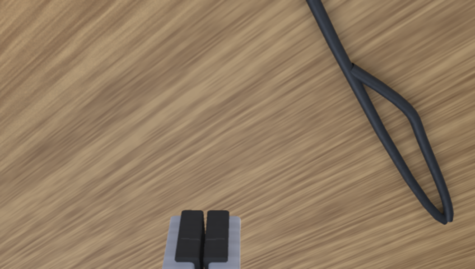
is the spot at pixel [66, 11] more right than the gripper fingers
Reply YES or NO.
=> NO
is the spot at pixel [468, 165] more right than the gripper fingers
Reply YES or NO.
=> YES
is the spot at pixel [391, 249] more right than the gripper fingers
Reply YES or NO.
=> YES
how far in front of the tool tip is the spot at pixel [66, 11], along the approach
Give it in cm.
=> 10.1 cm in the pointing direction.
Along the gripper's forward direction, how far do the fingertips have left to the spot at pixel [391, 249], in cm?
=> 9.5 cm ahead.
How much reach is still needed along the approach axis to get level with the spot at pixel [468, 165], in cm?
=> Looks like 9.9 cm.
